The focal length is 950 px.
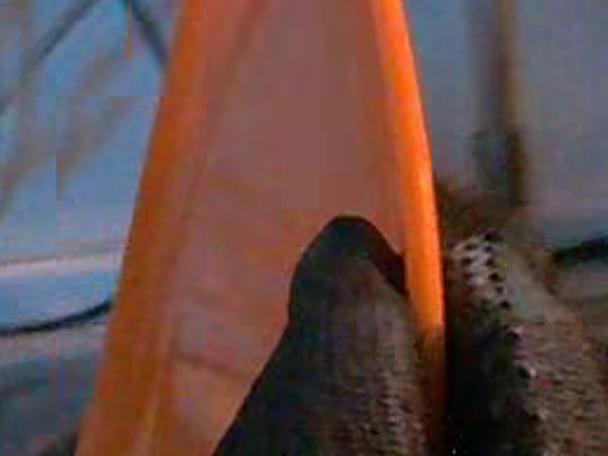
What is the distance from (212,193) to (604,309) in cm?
29.6

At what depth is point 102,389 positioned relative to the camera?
0.26 metres

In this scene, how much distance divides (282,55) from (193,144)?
5.6 centimetres

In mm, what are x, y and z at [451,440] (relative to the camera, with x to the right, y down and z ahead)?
(11, 16, 72)

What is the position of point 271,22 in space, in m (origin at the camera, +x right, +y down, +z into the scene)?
(-0.007, -0.043, 0.193)

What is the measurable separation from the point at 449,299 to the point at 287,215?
11.1 cm

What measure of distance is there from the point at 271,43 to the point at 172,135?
6.0 centimetres

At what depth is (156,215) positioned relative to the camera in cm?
25.5

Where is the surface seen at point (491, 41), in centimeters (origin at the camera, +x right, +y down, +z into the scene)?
(9.2, -9.2, 45.1)

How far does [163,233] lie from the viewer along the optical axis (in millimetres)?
252

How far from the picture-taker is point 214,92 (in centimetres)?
22.5

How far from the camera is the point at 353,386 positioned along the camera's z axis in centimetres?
6.7

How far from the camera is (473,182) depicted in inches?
19.97

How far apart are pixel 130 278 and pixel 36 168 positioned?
28.7 cm

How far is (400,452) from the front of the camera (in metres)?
0.06

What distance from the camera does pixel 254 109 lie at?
8.07 inches

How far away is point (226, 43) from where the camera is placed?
0.710 ft
